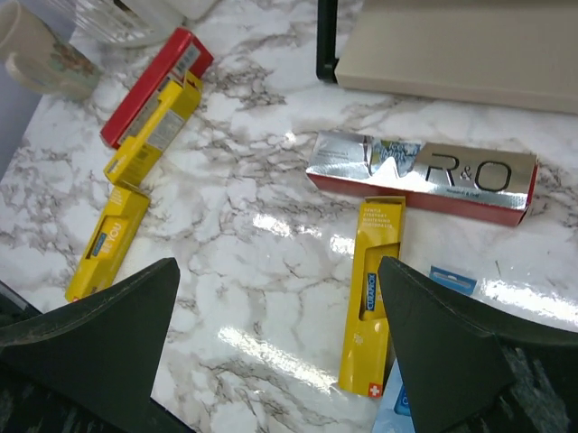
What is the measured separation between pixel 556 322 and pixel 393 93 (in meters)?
0.252

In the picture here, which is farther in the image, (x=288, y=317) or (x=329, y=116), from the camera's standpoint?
(x=329, y=116)

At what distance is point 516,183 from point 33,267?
2.127 feet

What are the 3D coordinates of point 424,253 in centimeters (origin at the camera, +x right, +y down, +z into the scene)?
(12.0, 3.2, 31.8)

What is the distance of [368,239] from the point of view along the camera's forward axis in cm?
30.6

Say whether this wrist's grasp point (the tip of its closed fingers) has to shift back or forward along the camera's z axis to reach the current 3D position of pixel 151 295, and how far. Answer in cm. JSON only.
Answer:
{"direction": "back", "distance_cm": 2.8}

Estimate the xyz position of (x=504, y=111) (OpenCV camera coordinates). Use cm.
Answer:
(19.5, -9.8, 32.2)

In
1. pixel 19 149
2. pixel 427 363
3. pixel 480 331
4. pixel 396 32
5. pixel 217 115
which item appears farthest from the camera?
pixel 19 149

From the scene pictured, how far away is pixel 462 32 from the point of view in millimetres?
332

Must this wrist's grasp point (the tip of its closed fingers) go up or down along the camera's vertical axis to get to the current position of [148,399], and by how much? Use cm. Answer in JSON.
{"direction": "down", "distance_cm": 4.1}

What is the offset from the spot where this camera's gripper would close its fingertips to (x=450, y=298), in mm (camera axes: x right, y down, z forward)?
(49, 2, -53)

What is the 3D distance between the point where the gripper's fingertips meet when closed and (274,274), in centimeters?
23.0

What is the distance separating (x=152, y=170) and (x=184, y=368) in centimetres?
26.8

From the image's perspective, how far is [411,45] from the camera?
350mm

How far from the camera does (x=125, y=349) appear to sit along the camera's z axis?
0.103 m

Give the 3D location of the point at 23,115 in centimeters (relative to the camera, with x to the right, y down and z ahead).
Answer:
(-52.4, -20.2, 68.4)

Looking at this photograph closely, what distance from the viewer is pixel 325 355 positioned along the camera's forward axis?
33.0cm

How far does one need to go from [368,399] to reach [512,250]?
6.89 inches

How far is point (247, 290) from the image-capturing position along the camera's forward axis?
383mm

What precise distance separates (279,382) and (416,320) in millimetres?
273

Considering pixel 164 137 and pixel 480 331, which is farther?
pixel 164 137

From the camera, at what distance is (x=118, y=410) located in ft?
0.321

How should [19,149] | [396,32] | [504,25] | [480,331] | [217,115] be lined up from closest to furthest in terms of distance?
[480,331] → [504,25] → [396,32] → [217,115] → [19,149]

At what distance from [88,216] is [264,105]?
1.035ft

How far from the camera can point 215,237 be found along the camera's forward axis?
0.419 metres

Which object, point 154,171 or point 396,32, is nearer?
point 396,32

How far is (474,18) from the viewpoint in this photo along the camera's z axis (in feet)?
1.084
